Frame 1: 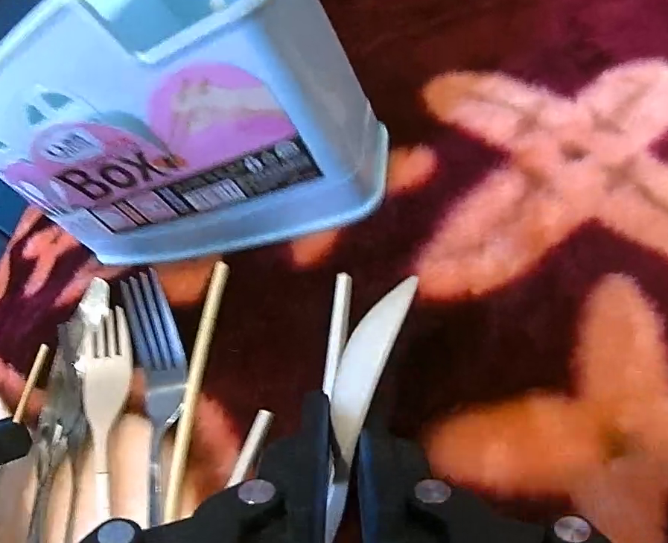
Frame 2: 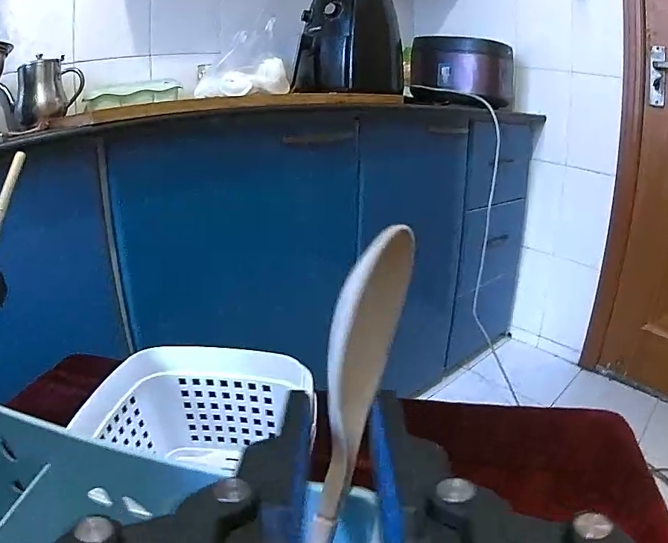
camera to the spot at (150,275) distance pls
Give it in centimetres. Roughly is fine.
63

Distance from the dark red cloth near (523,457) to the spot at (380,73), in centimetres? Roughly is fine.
96

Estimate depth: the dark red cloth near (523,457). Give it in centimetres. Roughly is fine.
30

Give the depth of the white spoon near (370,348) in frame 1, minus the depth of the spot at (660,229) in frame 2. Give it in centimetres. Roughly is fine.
-95

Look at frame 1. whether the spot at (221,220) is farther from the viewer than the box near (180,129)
Yes

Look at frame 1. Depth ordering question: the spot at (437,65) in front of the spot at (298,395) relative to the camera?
No

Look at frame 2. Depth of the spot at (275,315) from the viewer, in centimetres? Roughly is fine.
82

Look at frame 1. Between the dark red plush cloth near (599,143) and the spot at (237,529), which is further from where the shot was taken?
dark red plush cloth near (599,143)

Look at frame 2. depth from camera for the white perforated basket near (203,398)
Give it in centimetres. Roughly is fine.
30

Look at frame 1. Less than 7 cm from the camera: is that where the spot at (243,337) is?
No

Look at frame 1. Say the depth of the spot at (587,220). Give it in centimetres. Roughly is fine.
15

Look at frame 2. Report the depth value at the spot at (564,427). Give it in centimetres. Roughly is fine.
33

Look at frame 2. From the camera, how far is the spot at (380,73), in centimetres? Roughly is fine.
103

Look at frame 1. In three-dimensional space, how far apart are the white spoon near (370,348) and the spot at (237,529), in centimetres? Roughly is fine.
7

